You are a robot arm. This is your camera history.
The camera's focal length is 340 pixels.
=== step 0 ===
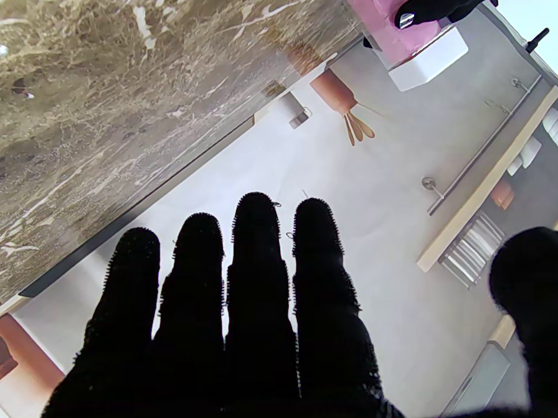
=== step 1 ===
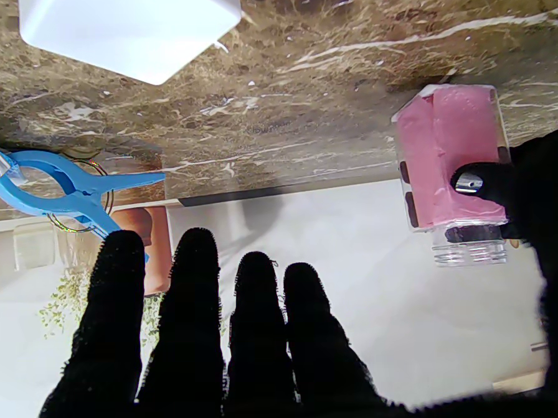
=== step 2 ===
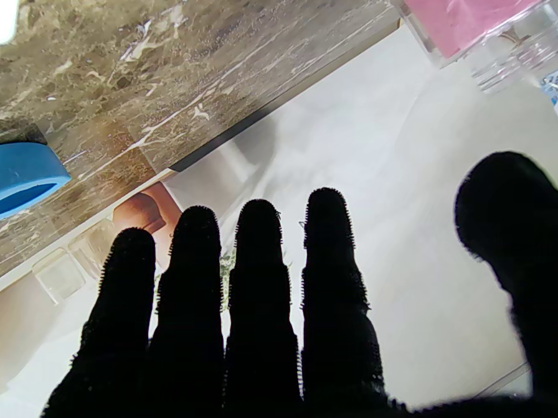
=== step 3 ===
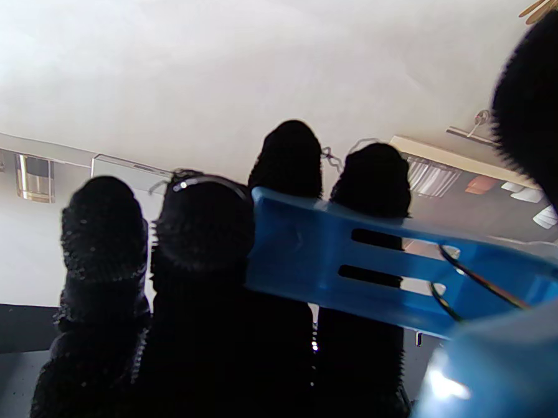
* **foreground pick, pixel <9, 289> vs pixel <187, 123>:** pixel <187, 123>
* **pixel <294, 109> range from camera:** 0.632 metres
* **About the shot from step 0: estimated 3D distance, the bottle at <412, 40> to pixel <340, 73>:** 0.400 metres
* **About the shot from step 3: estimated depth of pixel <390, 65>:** 0.607 metres
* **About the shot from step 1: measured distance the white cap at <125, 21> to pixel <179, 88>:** 0.106 metres
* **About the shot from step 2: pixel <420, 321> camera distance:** 0.636 metres
